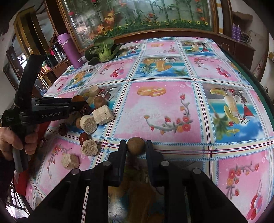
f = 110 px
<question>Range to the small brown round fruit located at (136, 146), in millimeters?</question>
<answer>around 115 millimeters</answer>
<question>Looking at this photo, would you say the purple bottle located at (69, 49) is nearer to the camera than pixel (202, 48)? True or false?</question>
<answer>false</answer>
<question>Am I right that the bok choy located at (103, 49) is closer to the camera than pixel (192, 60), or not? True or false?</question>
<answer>false</answer>
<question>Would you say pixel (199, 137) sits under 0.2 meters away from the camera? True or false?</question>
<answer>true</answer>
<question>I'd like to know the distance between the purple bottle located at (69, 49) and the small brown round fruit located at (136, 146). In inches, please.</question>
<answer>around 21.6 inches</answer>
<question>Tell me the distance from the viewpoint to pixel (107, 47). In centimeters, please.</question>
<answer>around 33.0 centimeters</answer>
